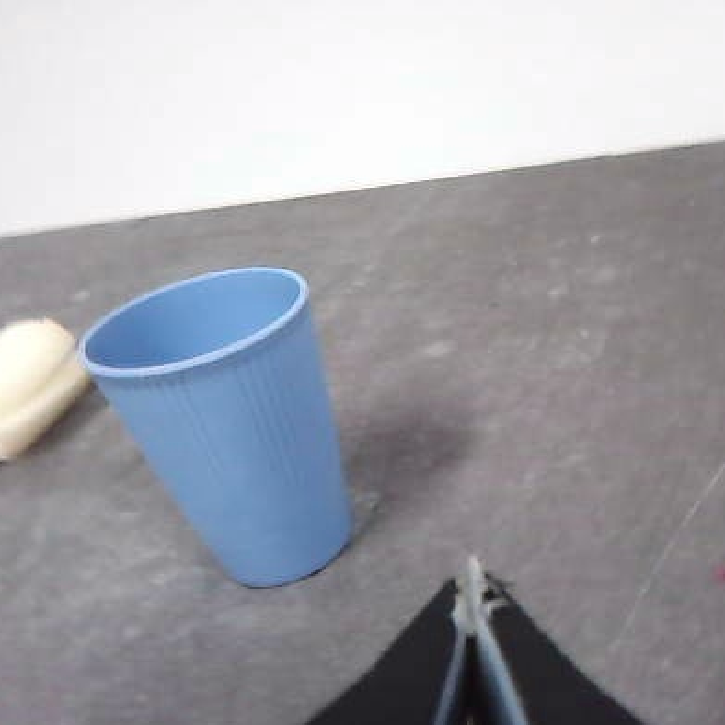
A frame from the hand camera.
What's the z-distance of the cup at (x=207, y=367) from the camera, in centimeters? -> 26.3 cm.
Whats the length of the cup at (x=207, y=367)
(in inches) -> 4.8 in.
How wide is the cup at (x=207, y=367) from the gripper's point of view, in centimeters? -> 6.6 cm.
